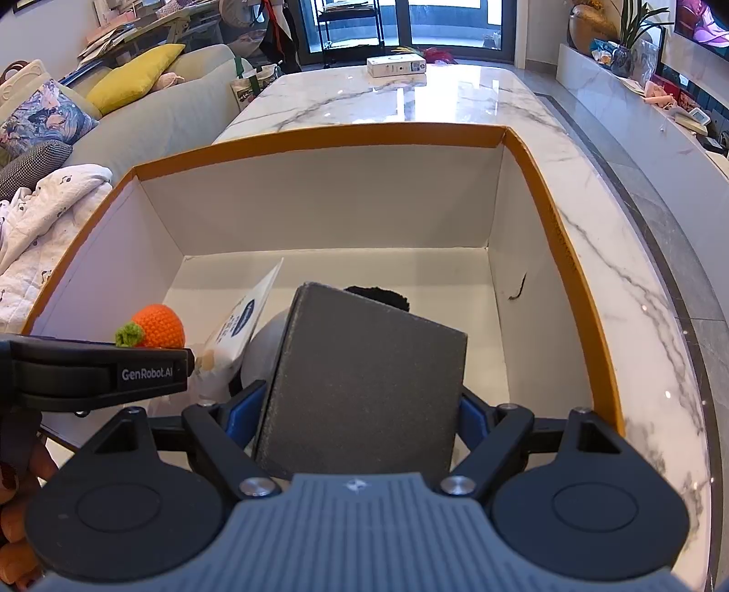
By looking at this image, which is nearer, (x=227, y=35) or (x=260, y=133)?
(x=260, y=133)

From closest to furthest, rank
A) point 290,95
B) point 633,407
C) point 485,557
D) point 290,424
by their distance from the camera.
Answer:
1. point 485,557
2. point 290,424
3. point 633,407
4. point 290,95

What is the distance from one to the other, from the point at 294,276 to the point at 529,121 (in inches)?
17.34

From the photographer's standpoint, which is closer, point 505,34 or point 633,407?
point 633,407

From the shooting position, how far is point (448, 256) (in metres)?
0.267

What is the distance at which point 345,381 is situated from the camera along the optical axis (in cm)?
10.5

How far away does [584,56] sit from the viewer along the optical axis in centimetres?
123.4

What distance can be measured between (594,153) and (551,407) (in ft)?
4.921

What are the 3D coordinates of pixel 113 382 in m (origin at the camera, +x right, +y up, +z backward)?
(-0.081, -0.025, -0.090)

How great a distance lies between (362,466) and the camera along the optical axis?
0.321 ft

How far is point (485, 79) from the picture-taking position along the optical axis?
0.562m

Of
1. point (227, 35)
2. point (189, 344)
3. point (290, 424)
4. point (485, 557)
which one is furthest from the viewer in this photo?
point (227, 35)

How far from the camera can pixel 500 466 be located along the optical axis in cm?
6.2

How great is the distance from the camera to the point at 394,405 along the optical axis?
0.351 ft

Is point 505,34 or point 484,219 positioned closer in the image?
point 484,219

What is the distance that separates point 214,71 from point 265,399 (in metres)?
1.446

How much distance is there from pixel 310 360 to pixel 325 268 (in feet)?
0.583

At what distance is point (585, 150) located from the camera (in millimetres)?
1102

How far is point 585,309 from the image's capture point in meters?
0.109

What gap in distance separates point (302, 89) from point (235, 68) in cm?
86.9

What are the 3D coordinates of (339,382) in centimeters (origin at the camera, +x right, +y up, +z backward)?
(-0.6, -2.3, -10.5)

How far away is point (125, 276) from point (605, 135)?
189.3 cm

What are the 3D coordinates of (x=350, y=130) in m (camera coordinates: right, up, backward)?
(-0.005, 0.113, -0.198)
